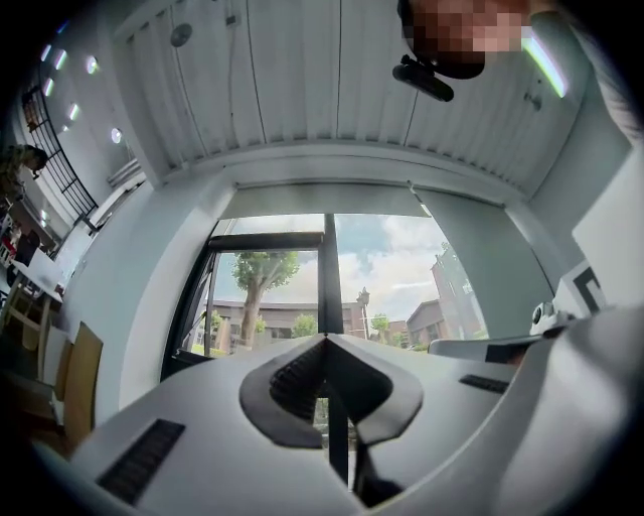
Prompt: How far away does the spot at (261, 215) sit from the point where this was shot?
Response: roughly 105.1 centimeters

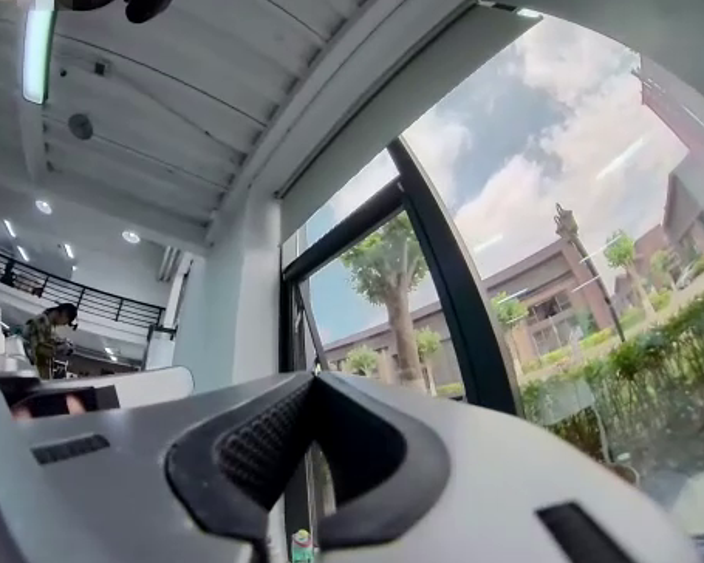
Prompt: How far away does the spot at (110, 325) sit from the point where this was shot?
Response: roughly 427.1 centimeters

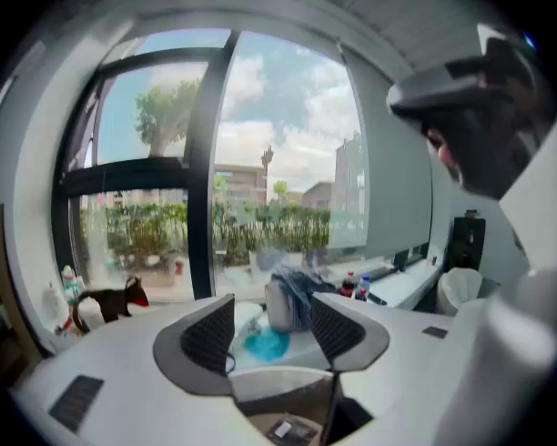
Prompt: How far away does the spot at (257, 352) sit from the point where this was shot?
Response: roughly 36.1 centimeters

